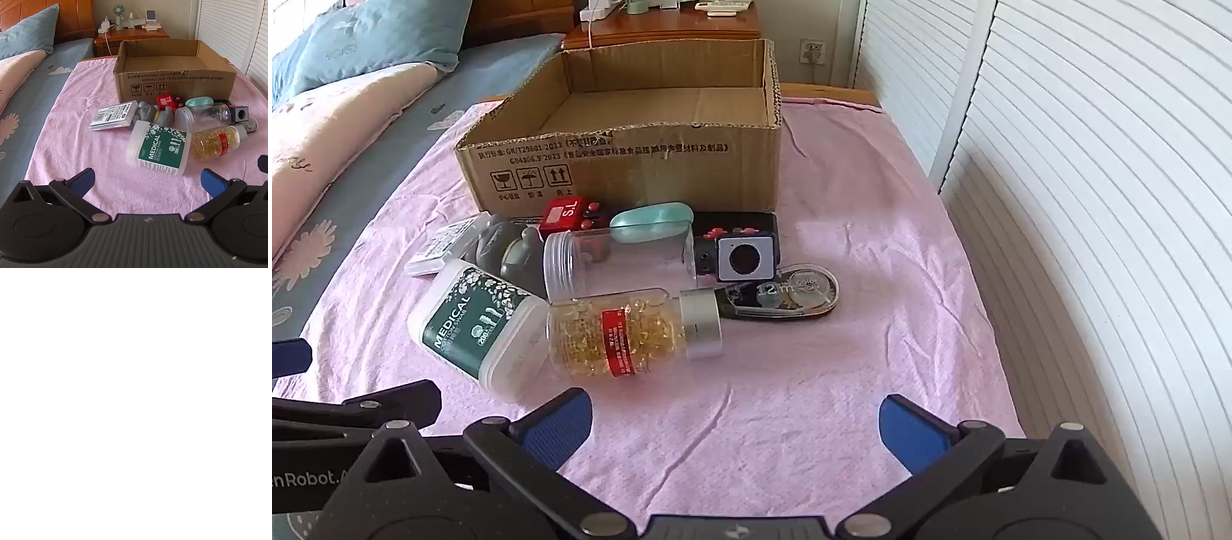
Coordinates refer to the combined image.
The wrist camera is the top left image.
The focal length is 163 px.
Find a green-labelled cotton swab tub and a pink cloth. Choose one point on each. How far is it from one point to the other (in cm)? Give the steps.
Green-labelled cotton swab tub: at (159, 150), depth ≈ 20.9 cm
Pink cloth: at (73, 124), depth ≈ 30.0 cm
Difference in the image plane ≈ 16.7 cm
Depth difference = 30.0 − 20.9 = 9.1 cm
Straight-line distance = √(difference in the image plane² + depth difference²) = √(16.7² + 9.1²) = 19.0 cm
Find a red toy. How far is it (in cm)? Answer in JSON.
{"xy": [166, 101], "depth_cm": 30.0}
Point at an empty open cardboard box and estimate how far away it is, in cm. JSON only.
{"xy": [178, 85], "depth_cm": 30.2}
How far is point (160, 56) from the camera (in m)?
0.484
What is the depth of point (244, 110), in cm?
26.0
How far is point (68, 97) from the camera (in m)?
0.356
